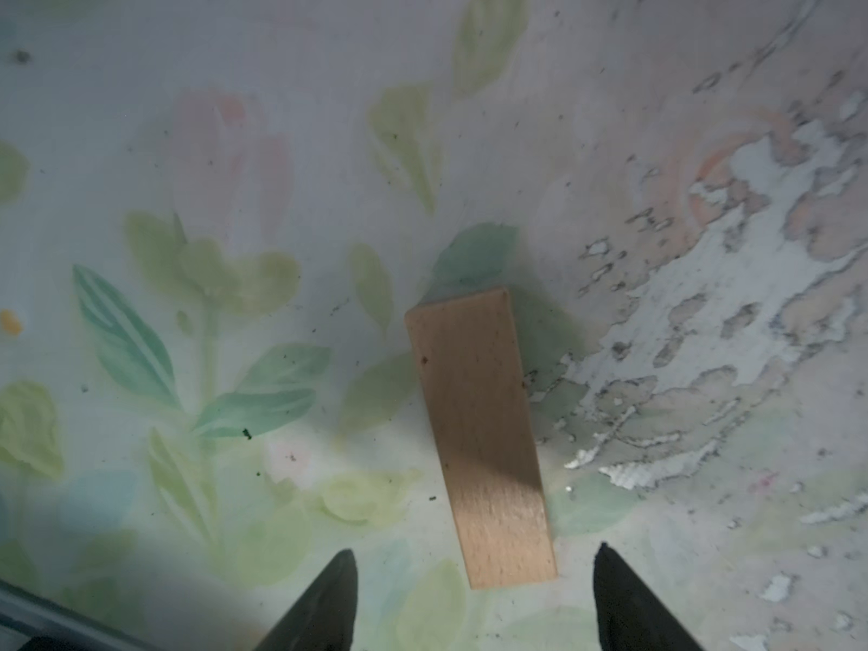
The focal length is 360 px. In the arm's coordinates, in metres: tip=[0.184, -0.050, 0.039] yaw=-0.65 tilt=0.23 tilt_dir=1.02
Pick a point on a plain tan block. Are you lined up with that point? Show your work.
Plain tan block: at (480, 439)
Where the gripper would land: (475, 513)
Error right in the image: about 0.002 m
Error up in the image: about 0.023 m
Image right, in the arm's axes = (cos(yaw), sin(yaw)) = (cos(-0.65), sin(-0.65)) = (0.796, -0.605)
Image up, in the arm's axes = (-sin(yaw), cos(yaw)) = (0.605, 0.796)
Move = error right * image right + error up * image up = 0.002 * (0.796, -0.605) + 0.023 * (0.605, 0.796) = (0.016, 0.017) m
New position = tip + move = (0.184, -0.050) + (0.016, 0.017) = (0.200, -0.033) m
Length of the move = sqrt(0.016^2 + 0.017^2) = 0.023 m
Lined up (within 0.02 m)? 0.023 >= 0.02, so no
